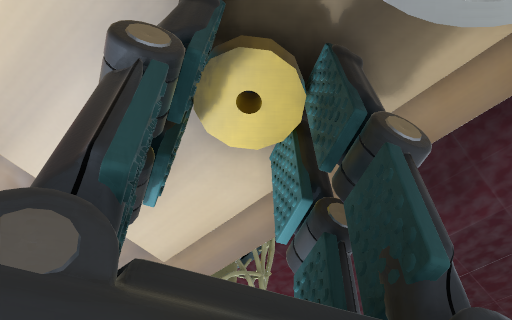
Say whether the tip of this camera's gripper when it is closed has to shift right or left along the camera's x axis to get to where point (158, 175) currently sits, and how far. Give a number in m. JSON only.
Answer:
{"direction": "left", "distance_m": 0.024}

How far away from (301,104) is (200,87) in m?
0.034

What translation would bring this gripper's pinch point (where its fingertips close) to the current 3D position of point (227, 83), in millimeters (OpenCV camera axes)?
(-7, -10, 1)

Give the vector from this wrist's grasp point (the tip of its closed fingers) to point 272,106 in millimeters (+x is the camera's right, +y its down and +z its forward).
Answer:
(8, -3, 6)

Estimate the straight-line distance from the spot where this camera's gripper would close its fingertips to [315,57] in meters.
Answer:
0.040

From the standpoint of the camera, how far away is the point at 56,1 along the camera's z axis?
14.0 centimetres

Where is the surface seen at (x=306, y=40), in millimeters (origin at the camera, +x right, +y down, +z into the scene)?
(18, -43, 146)

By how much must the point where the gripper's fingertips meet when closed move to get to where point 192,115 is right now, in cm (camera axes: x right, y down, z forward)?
(-2.4, -0.3, 3.7)

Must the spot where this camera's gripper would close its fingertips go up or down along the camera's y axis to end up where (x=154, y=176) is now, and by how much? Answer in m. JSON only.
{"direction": "down", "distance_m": 0.020}

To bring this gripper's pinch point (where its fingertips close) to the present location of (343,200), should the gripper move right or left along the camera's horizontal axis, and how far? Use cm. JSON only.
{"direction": "right", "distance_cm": 2.4}

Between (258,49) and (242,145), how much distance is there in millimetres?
36

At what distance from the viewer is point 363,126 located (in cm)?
10.5

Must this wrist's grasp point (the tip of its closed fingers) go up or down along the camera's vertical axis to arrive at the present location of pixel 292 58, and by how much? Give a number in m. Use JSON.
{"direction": "up", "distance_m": 0.018}

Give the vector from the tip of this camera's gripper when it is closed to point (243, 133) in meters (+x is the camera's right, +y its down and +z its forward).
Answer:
(-0.002, 0.006, 0.012)

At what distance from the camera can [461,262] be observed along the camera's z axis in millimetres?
1412

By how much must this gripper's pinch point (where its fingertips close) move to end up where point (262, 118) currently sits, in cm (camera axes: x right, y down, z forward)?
(0.5, 0.1, 0.8)

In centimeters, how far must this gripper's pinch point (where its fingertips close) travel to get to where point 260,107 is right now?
0.8

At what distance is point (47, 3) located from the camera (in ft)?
0.460

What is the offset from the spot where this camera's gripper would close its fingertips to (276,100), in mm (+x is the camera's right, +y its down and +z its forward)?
(9, -5, 4)

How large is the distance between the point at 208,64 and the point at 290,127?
0.035m
